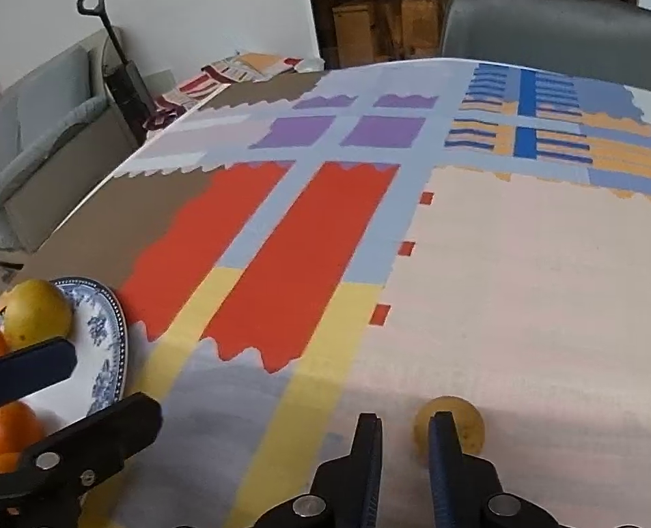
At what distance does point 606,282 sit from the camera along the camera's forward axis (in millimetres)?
182

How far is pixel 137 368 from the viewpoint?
0.685 feet

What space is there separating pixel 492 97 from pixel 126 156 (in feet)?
6.515

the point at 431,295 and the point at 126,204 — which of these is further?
the point at 126,204

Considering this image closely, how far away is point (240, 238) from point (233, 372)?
0.104 meters

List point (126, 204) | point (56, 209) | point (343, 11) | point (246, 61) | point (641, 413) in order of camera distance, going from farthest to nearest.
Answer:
point (56, 209) → point (246, 61) → point (343, 11) → point (126, 204) → point (641, 413)

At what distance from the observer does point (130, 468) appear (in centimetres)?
16.4

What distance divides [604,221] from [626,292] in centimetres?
6.1

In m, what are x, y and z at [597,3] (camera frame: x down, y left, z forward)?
(-0.366, -0.331, 0.394)

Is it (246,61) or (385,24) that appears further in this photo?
(246,61)

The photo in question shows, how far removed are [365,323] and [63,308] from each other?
0.189 m

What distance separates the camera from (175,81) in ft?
5.667

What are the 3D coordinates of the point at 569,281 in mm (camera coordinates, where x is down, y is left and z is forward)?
(7, -122, 188)

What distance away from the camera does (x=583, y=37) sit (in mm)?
409

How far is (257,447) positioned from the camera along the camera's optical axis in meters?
0.161

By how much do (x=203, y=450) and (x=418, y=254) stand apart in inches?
5.79

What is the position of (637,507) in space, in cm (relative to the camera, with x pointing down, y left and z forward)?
(8.7, -11.0, 10.2)

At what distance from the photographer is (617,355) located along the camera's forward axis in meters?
0.150

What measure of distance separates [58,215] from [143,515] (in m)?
1.875

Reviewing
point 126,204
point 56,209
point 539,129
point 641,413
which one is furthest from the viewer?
point 56,209

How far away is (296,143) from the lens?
1.188 feet

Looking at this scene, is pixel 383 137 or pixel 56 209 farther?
pixel 56 209

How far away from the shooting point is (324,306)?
211 mm
